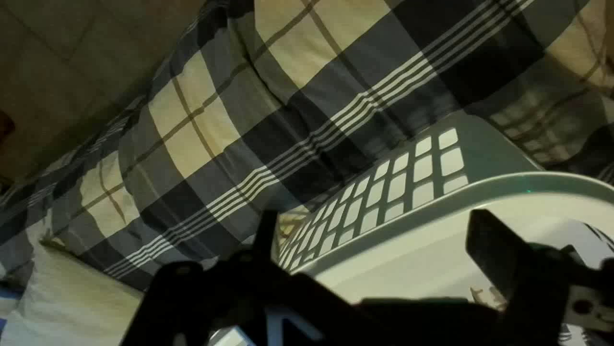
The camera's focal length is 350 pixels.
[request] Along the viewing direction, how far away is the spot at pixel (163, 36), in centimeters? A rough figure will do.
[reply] 123cm
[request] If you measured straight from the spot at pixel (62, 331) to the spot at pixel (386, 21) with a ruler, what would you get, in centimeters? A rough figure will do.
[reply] 99cm
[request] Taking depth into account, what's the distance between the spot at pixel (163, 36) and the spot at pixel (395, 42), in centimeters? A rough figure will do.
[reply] 106cm
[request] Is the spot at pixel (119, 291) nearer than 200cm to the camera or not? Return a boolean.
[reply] True
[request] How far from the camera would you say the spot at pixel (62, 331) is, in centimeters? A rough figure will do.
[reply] 86cm
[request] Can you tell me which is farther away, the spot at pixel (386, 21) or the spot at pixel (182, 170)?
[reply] The spot at pixel (182, 170)
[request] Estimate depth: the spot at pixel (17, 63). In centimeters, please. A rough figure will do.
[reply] 141cm
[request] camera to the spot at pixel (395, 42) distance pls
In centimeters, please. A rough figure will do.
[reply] 43cm
